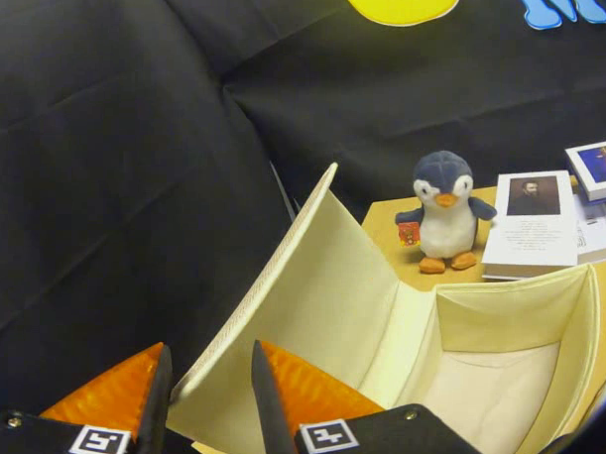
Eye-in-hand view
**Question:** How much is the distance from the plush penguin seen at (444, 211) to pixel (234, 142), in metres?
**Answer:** approximately 0.66 m

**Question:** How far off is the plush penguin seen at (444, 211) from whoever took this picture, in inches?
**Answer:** approximately 21 in

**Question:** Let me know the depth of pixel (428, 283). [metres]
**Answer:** approximately 0.59 m

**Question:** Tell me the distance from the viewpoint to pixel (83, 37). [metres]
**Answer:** approximately 0.53 m

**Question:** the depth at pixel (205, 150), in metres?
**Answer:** approximately 0.85 m

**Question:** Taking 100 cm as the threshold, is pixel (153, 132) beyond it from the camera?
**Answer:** no

